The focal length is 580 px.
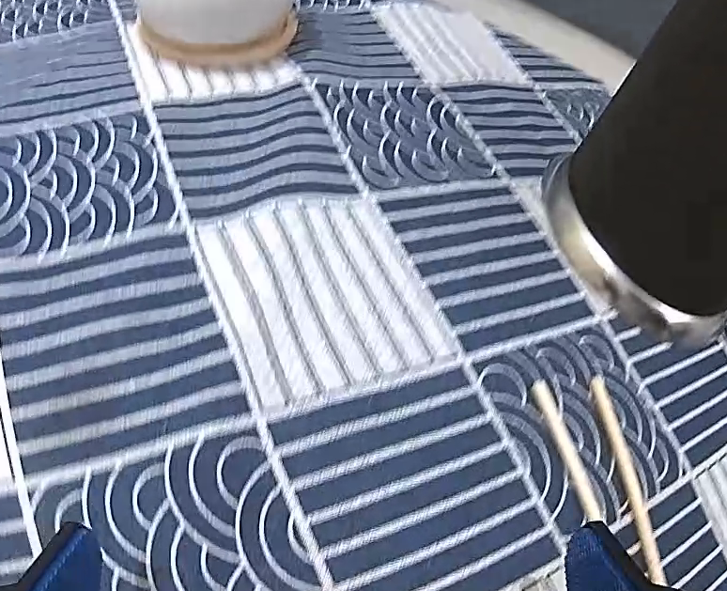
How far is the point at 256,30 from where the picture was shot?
0.25 meters

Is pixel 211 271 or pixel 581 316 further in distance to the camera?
pixel 581 316

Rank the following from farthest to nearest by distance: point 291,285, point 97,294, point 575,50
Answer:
point 575,50
point 291,285
point 97,294

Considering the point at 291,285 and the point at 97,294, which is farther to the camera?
the point at 291,285

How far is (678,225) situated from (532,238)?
0.212 ft

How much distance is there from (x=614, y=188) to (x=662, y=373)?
8.0 cm

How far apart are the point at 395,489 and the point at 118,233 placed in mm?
126

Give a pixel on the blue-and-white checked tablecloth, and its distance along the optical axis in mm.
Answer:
(106, 356), 161 mm

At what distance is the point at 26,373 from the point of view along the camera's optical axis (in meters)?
0.15

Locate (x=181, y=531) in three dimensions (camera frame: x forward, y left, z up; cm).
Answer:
(13.9, 4.8, -6.2)

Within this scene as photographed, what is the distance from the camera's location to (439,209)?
0.771 feet

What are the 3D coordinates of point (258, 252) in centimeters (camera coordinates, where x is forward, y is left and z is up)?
(19.7, 3.6, 1.5)

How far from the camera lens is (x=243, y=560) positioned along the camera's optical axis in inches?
5.49

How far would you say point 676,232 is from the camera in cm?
20.5

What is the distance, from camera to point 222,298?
183mm

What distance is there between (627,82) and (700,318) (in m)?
0.11

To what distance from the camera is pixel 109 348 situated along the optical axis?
16.3 cm

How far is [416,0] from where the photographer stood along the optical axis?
33.6 cm
